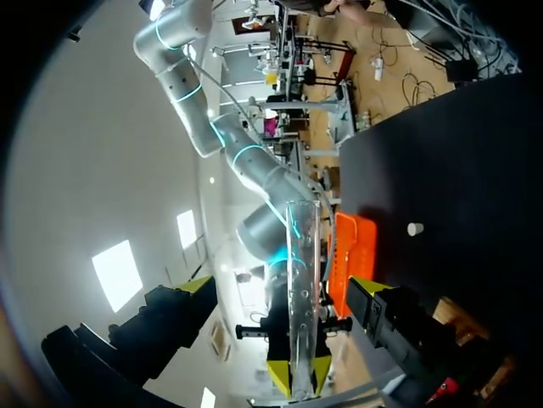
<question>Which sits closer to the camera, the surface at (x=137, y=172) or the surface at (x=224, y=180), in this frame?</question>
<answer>the surface at (x=137, y=172)</answer>
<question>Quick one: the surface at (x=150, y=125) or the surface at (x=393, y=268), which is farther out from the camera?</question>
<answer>the surface at (x=150, y=125)</answer>
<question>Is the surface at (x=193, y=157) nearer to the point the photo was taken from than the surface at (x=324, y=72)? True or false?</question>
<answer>false</answer>
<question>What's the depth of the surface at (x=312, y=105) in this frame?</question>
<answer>2.05 meters</answer>
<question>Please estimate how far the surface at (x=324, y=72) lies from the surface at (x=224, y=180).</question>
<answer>3.94 meters</answer>
